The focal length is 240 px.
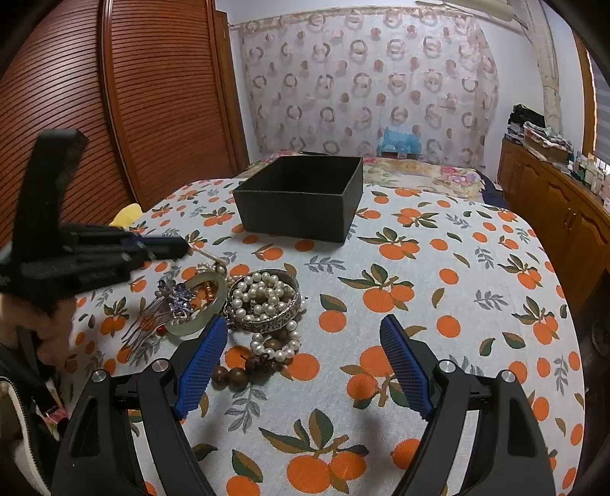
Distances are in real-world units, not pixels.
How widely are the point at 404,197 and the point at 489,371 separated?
258 mm

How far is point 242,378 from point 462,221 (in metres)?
0.30

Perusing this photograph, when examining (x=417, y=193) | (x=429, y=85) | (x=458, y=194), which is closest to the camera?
(x=417, y=193)

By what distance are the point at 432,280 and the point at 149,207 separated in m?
1.05

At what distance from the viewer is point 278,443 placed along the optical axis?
10.9 cm

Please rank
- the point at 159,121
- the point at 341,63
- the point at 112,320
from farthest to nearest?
the point at 341,63 > the point at 159,121 > the point at 112,320

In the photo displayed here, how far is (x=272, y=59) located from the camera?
1587 millimetres

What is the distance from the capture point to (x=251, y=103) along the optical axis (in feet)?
6.37

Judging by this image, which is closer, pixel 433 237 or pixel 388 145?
pixel 433 237

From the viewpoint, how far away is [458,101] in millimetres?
1299

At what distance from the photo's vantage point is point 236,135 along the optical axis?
1358 mm

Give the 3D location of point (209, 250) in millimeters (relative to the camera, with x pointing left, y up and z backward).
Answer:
(114, 8, -269)

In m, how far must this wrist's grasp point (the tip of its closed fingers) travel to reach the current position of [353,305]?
0.07

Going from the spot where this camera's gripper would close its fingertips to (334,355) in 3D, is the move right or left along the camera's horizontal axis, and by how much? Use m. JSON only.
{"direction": "right", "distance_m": 0.021}

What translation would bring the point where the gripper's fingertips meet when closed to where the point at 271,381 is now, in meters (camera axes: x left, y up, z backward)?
(0.023, -0.048, -0.013)

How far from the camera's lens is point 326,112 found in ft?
5.98

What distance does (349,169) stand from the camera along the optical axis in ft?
1.02

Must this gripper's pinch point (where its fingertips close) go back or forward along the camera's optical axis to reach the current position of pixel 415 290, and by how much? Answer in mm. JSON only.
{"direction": "forward", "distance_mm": 57}

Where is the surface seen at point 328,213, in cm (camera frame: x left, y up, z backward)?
(-2.4, 4.3, -22.8)

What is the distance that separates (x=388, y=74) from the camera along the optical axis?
1422mm

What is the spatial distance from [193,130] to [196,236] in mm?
1021

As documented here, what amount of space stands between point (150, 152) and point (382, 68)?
1.84 m

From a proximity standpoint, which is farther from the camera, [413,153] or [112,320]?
[413,153]

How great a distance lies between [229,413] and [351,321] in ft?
0.37

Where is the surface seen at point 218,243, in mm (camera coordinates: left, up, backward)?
(105, 17, -277)

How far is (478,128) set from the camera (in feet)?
4.40

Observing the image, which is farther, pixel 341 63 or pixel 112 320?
pixel 341 63
